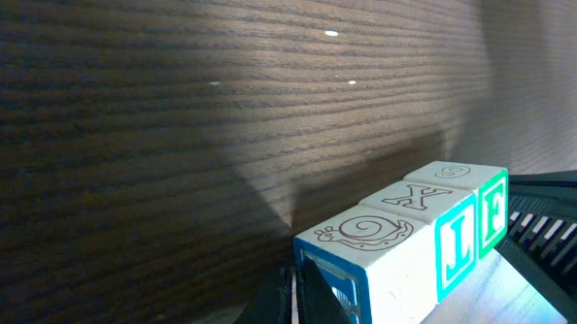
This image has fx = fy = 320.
**Question:** Between the spot at column 431, row 142 and the spot at column 140, row 112, how far is it?
[1] 2.2 inches
[2] 3.3 inches
[3] 7.3 inches
[4] 4.9 inches
**Answer:** [4]

**Question:** Quick one: depth of the spot at column 417, row 289?
[1] 1.3 inches
[2] 3.5 inches
[3] 2.1 inches
**Answer:** [2]

**Question:** What is the depth value of the spot at column 326, row 263?
[1] 3.4 inches
[2] 5.4 inches
[3] 2.2 inches
[4] 8.6 inches
**Answer:** [1]

**Question:** Work out how far the spot at column 384, row 76 is from the camera's viewpoint.
[1] 1.0 inches
[2] 2.8 inches
[3] 1.7 inches
[4] 4.7 inches
**Answer:** [4]

**Question:** What's the range from the camera to the spot at column 287, row 73?
[1] 3.6 inches
[2] 30.0 inches
[3] 7.3 inches
[4] 14.8 inches
**Answer:** [1]

